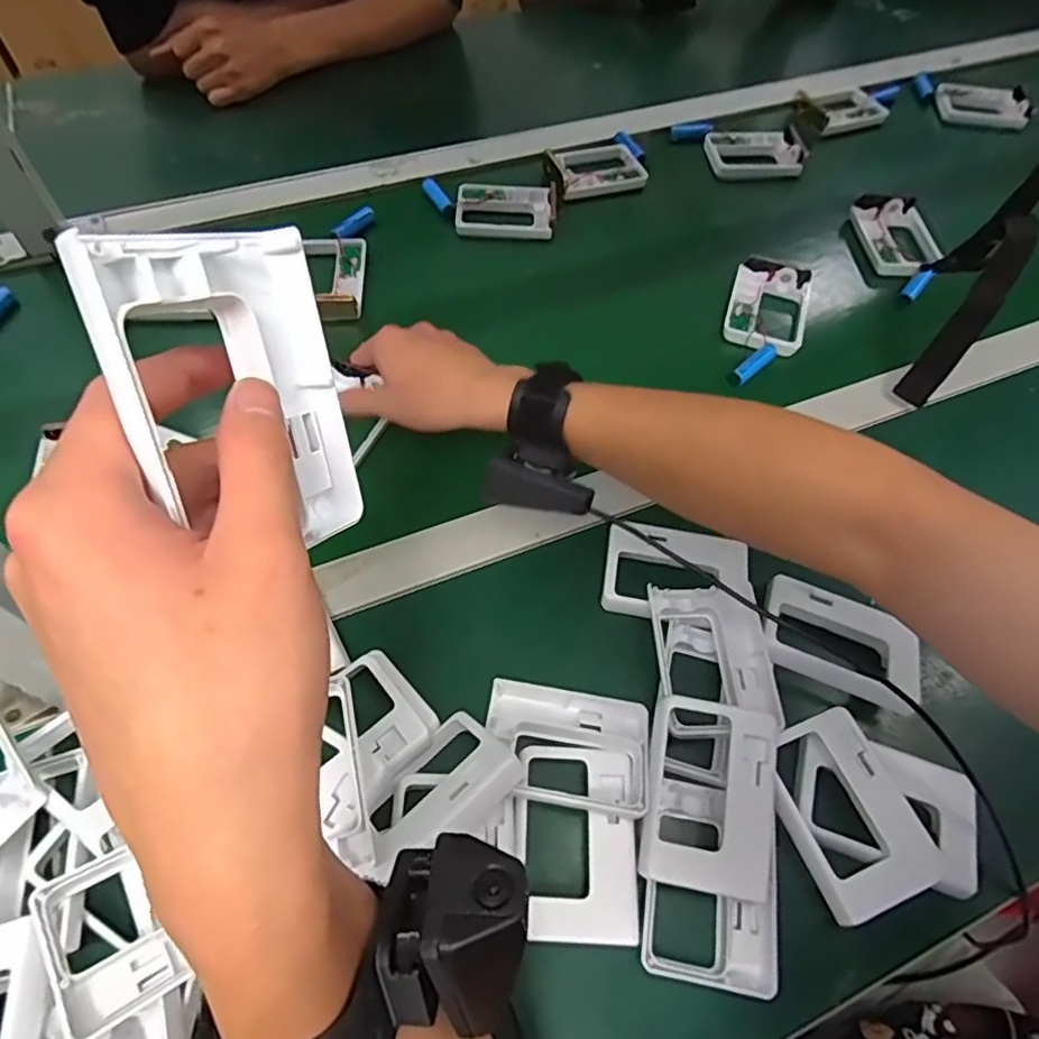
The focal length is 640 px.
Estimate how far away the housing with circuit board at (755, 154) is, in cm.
71.3
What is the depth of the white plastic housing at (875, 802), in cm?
34.8
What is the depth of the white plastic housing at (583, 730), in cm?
36.9
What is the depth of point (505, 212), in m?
0.633
